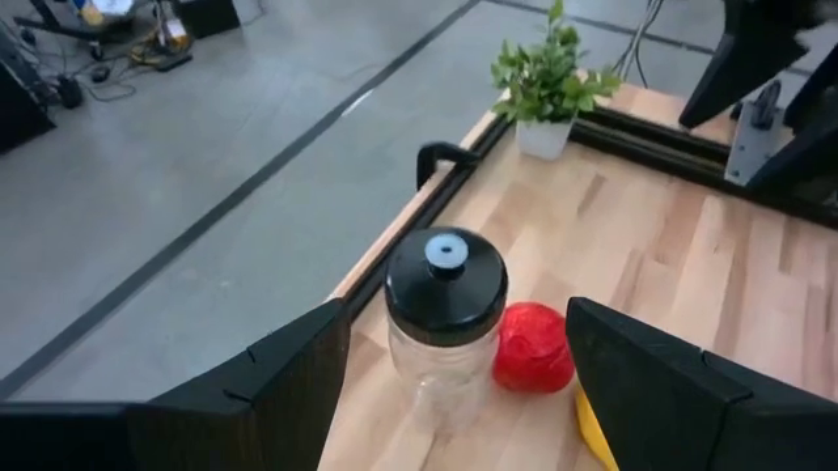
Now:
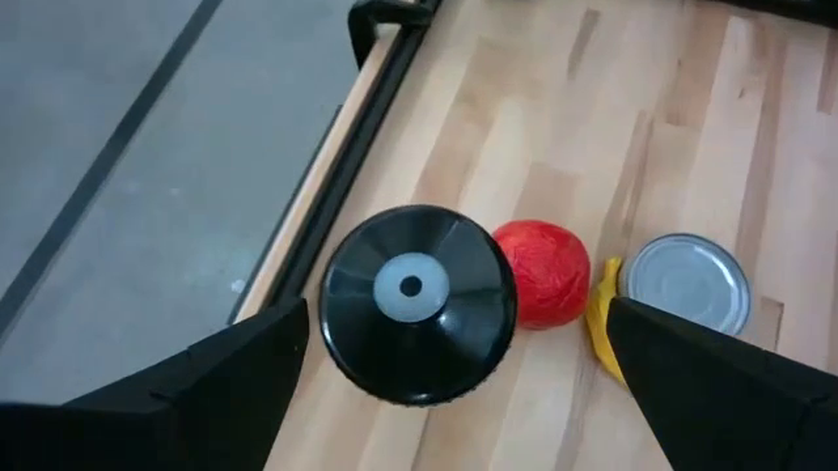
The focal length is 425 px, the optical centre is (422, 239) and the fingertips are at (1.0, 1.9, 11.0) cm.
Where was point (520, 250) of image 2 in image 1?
[521, 318]
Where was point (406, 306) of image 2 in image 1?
[441, 258]
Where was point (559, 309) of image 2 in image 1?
[549, 370]
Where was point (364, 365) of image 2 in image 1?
[409, 298]
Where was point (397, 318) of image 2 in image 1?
[435, 263]
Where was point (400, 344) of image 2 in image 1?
[432, 294]
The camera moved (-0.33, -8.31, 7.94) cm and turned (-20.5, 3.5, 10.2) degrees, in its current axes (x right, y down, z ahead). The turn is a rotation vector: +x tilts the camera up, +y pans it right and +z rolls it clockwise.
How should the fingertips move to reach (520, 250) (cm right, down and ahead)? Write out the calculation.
In image 1: (521, 318)
Lens distortion: small
Without the rotation = (521, 318) rotated by (20.5, -3.5, -10.2) degrees = (493, 149)
Disparity in y = 149 - 250 = -101 px
Pixels from centre = 149 - 239 = -90 px
Depth = (focal length * move down - pixels from centre * move ahead) / disparity = (425 * (-8.31) - (-90) * 7.94) / (-101) = (-3531.75 - (-714.6)) / (-101) = -2817.15 / (-101) = 27.9 cm
Right of the camera = (x - centre x) * depth / focal length = (520 - 422) * 27.9 / 425 = 6.4 cm
Down from the camera = (y - centre y) * depth / focal length = (250 - 239) * 27.9 / 425 = 0.7 cm
From the fingertips = (right, down, depth) - fingertips = (6.4, 0.7, 27.9) - (1.0, 1.9, 11.0) = (5.4, -1.2, 16.9) cm
Would closing now pinch that exact spot? no
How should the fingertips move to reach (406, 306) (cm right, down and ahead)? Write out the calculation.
In image 1: (441, 258)
Lens distortion: small
Without the rotation = (441, 258) rotated by (20.5, -3.5, -10.2) degrees = (404, 101)
Disparity in y = 101 - 306 = -205 px
Pixels from centre = 101 - 239 = -138 px
Depth = (focal length * move down - pixels from centre * move ahead) / disparity = (425 * (-8.31) - (-138) * 7.94) / (-205) = (-3531.75 - (-1095.72)) / (-205) = -2436.03 / (-205) = 11.9 cm
Right of the camera = (x - centre x) * depth / focal length = (406 - 422) * 11.9 / 425 = -0.4 cm
Down from the camera = (y - centre y) * depth / focal length = (306 - 239) * 11.9 / 425 = 1.9 cm
From the fingertips = (right, down, depth) - fingertips = (-0.4, 1.9, 11.9) - (1.0, 1.9, 11.0) = (-1.4, 0.0, 0.9) cm
Would closing now pinch that exact spot? maybe
